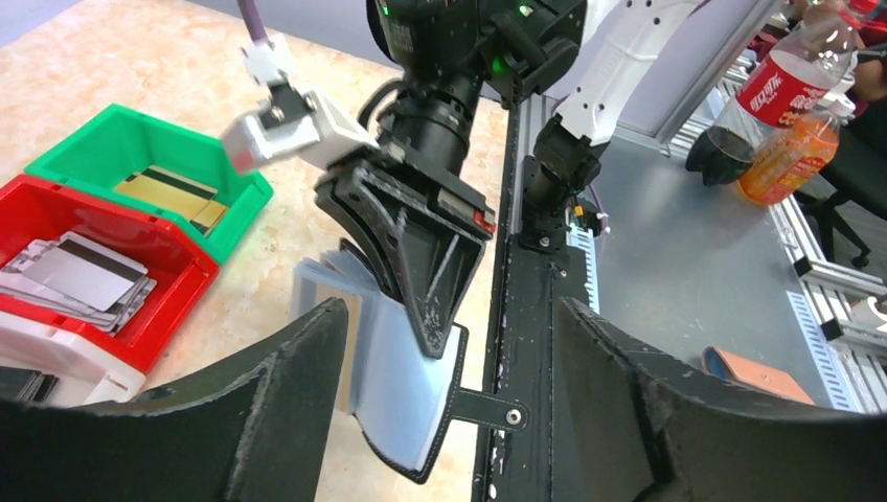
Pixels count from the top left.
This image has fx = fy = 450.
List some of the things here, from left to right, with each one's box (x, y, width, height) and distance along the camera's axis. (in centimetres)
1. red plastic bin: [0, 175, 219, 199], 41.4 cm
2. white plastic bin: [0, 312, 146, 95], 36.7 cm
3. green plastic bin: [25, 105, 248, 161], 48.7 cm
4. gray metal plate: [595, 138, 236, 268], 69.0 cm
5. coca-cola bottle: [685, 0, 194, 186], 67.2 cm
6. orange soda bottle: [738, 96, 117, 109], 76.9 cm

